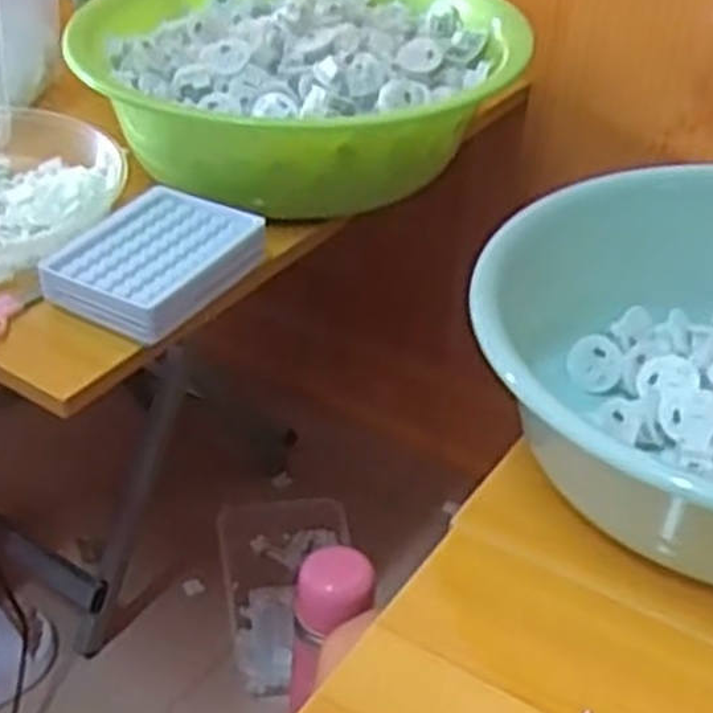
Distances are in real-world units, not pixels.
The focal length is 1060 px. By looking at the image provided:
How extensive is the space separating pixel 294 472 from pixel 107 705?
0.354 m

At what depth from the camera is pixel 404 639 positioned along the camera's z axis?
48.1cm

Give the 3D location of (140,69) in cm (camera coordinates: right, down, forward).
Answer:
(-15.3, -20.0, 75.3)

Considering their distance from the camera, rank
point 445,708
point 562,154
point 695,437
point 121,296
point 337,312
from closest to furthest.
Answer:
1. point 445,708
2. point 695,437
3. point 121,296
4. point 562,154
5. point 337,312

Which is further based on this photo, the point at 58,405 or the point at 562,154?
the point at 562,154

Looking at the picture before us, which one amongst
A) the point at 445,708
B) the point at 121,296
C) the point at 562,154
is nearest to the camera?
the point at 445,708

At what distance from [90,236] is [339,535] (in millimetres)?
560

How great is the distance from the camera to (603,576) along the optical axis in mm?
508

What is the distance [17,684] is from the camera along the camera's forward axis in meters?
0.936

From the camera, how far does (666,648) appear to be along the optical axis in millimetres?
483

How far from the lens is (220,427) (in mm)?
1154

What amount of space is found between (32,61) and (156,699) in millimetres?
581

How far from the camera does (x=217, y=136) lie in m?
0.694

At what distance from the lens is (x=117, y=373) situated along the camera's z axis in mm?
643

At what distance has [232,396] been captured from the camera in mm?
1152

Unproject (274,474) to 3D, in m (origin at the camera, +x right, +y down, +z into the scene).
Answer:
(-0.095, 0.136, 1.203)

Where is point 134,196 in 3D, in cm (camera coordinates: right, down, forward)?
(-15.2, -10.8, 72.0)

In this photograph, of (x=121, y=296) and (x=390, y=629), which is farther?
(x=121, y=296)

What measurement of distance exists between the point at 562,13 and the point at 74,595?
26.49 inches

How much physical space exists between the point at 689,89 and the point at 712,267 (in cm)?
28.6

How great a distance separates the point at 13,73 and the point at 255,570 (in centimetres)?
55.0

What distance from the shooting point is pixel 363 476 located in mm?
1233

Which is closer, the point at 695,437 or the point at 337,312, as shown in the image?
the point at 695,437
